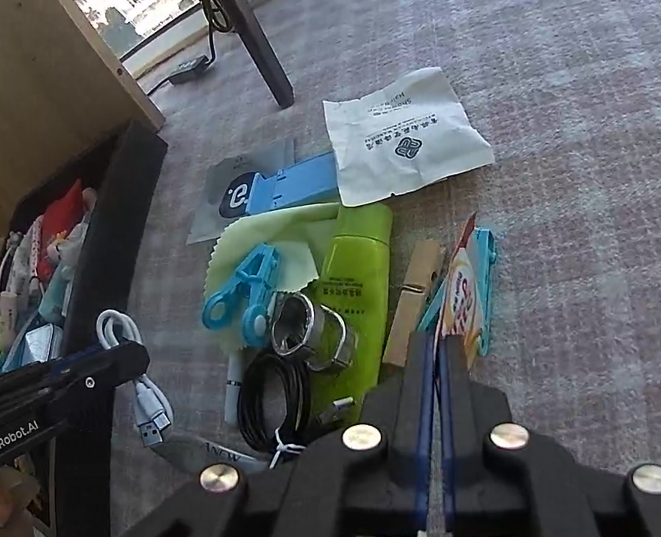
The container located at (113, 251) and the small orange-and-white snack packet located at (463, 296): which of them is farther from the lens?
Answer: container
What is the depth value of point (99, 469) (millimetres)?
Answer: 292
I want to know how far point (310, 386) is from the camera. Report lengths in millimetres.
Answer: 204
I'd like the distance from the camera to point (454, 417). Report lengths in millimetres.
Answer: 86
